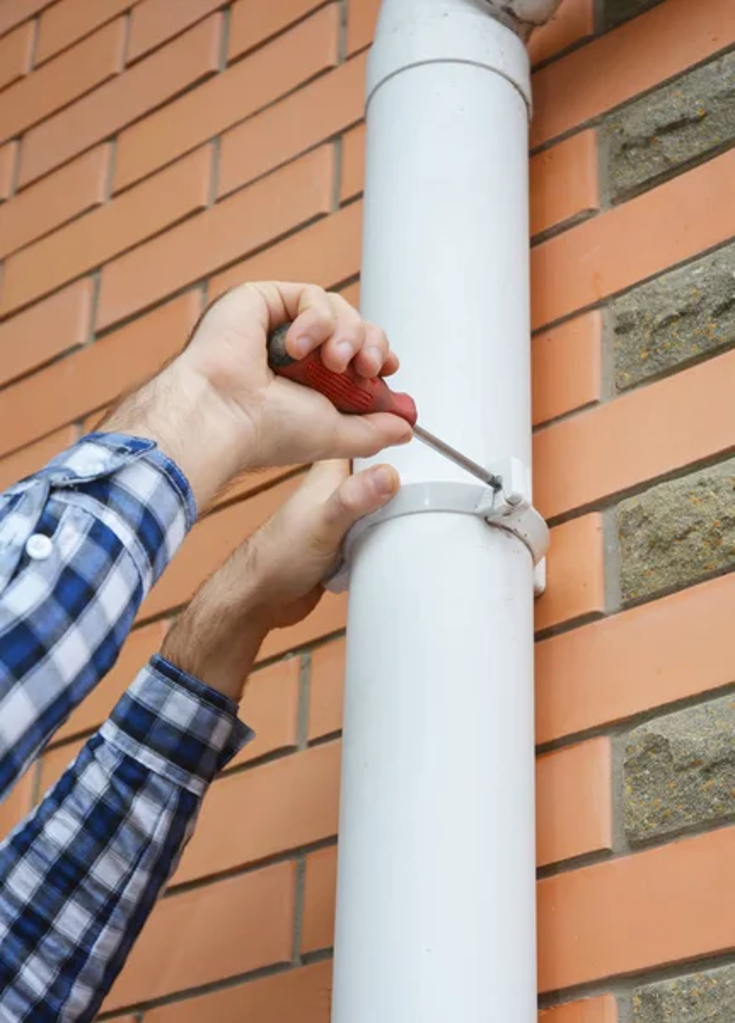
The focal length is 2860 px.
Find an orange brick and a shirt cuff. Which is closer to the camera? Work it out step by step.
Orange brick: pixel (217, 236), depth ≈ 203.7 cm
Shirt cuff: pixel (176, 725), depth ≈ 170.2 cm
Depths: 170.2 < 203.7
Closer to the camera: shirt cuff
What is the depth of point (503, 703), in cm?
154.7
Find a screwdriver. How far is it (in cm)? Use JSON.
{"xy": [362, 398], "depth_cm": 153.5}
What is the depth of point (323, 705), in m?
1.766
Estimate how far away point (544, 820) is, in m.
1.618
